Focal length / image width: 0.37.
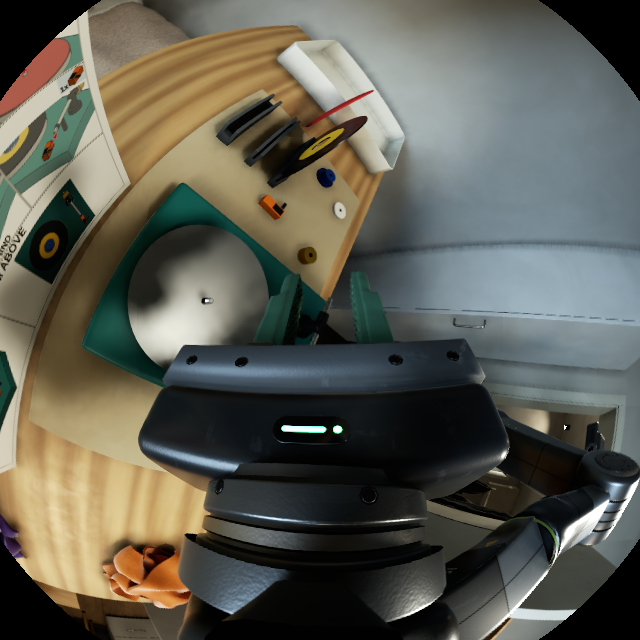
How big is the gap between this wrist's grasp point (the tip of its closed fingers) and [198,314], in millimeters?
150

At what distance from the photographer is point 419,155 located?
2.254ft

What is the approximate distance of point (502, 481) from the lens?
2849 millimetres

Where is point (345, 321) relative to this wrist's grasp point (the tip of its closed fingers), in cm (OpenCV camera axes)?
(15.4, 3.4, 128.0)

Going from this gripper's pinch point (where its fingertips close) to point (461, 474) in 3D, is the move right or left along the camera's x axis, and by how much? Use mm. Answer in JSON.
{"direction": "right", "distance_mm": 31}

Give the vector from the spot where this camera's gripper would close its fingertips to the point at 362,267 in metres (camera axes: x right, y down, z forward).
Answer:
(0.253, -0.293, 1.211)

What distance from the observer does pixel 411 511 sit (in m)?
0.035

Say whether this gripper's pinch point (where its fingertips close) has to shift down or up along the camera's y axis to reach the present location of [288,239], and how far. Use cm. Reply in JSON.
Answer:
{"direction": "up", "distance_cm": 11.3}

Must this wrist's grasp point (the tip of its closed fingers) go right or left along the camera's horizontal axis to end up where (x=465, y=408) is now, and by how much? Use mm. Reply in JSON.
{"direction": "right", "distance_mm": 35}

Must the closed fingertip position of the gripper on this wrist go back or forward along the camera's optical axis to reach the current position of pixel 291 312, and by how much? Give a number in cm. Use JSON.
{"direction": "back", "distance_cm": 3.9}

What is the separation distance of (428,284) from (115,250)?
1126 mm

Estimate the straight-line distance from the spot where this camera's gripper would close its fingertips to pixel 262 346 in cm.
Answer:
9.2

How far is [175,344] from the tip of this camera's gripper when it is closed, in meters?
0.168

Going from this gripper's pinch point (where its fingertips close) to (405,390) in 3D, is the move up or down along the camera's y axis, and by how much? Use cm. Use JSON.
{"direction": "down", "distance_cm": 4.5}

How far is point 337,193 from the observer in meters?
0.464

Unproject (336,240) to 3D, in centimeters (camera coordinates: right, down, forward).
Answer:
(3.4, -16.6, 46.8)

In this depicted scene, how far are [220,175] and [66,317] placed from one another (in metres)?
0.283

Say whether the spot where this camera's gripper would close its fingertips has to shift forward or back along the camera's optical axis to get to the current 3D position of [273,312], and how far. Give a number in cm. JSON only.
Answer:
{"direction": "back", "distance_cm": 4.2}

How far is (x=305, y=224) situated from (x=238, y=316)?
234mm

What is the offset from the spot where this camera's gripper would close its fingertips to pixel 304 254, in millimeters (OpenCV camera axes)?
(-31, -86, 223)
